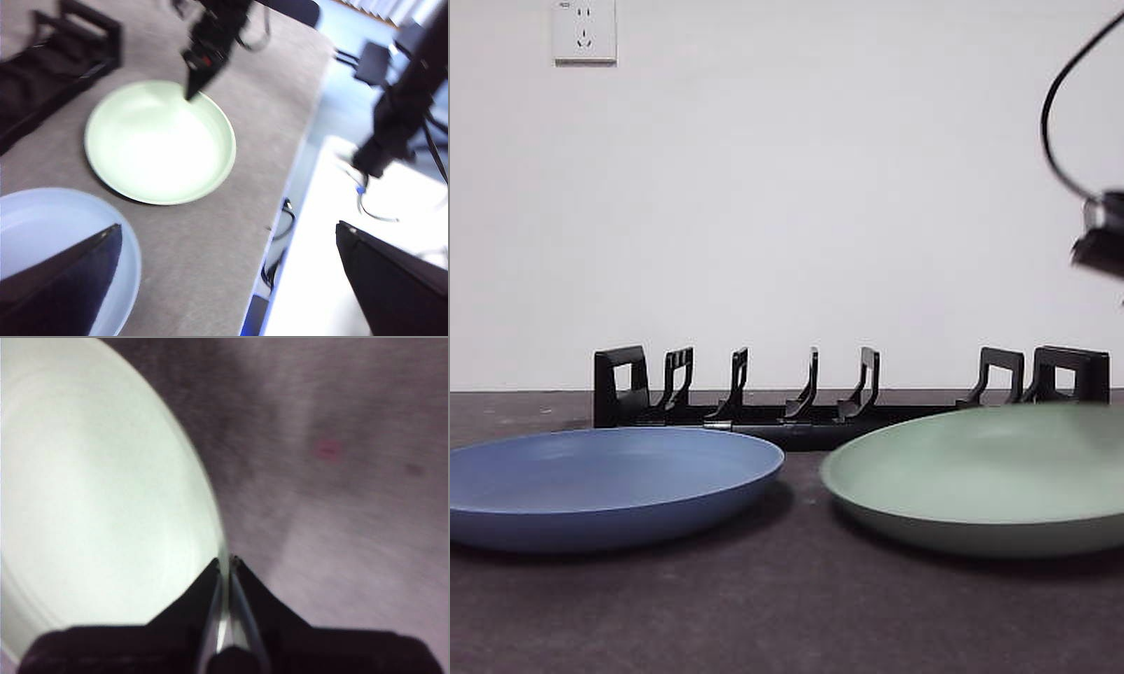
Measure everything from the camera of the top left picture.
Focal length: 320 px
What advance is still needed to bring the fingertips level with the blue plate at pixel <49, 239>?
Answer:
18.8 cm
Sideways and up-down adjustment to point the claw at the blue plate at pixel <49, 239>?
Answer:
19.8 cm to the left; 12.4 cm down
